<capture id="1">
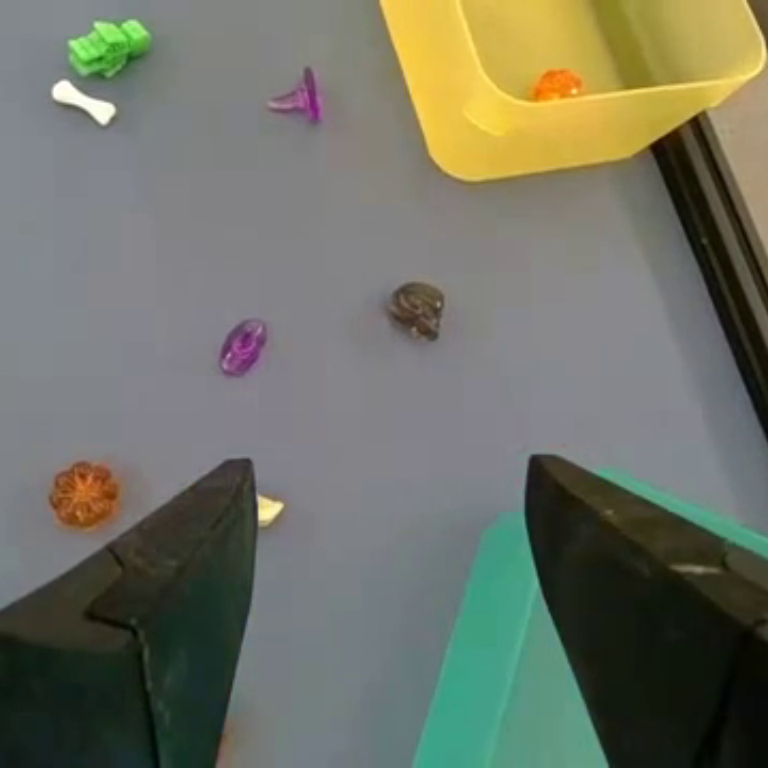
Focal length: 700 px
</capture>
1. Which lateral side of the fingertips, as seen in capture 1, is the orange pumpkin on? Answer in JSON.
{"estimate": "left"}
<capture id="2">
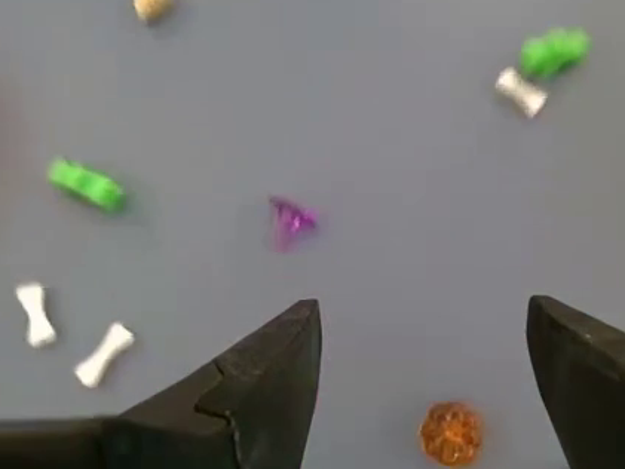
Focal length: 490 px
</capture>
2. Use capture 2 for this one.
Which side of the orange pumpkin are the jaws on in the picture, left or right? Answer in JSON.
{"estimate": "left"}
